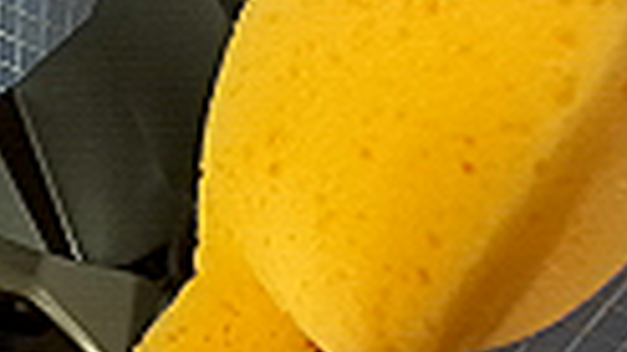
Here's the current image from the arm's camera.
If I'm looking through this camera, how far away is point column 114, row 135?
425 millimeters from the camera.

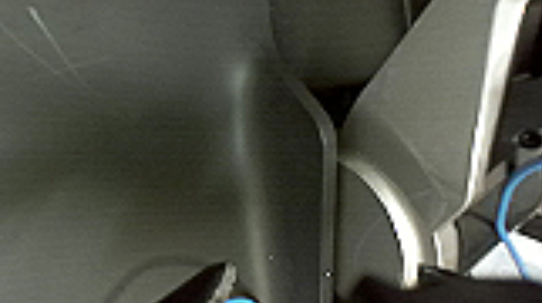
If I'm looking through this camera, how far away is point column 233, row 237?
192 millimeters from the camera.

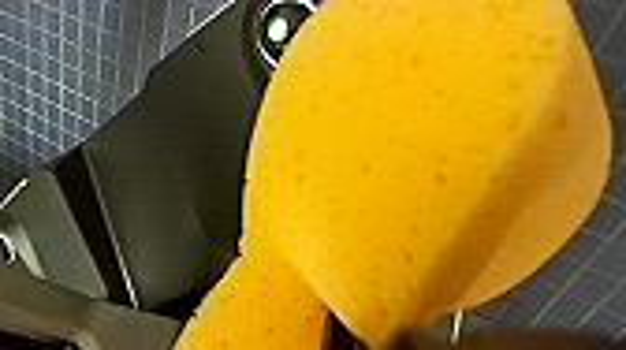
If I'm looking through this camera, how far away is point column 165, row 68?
313 millimeters from the camera.

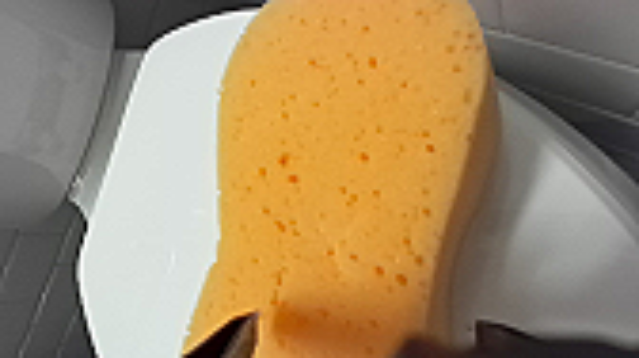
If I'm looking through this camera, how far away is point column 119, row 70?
428 millimeters from the camera.

